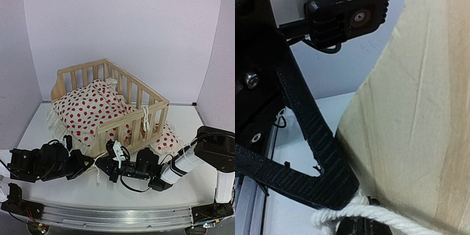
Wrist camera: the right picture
1. How far must I translate sideways so my jaws align with the wooden board at (469, 98)?
A: right 0.023m
B: left 0.023m
A
